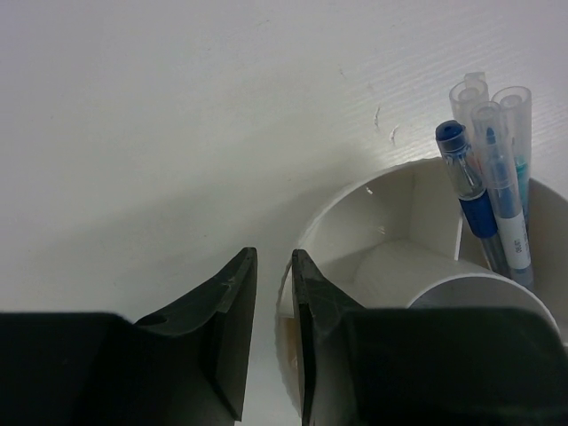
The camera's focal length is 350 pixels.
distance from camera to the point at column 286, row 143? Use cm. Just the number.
23.9
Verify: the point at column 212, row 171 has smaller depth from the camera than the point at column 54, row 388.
nope
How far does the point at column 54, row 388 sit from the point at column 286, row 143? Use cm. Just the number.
21.9
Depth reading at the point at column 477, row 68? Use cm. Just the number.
22.7
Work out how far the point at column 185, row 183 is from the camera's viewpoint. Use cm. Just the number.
24.5
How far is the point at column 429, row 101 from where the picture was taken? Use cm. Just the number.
23.1
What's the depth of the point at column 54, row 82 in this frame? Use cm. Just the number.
24.7
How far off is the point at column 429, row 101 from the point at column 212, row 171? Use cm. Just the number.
15.5
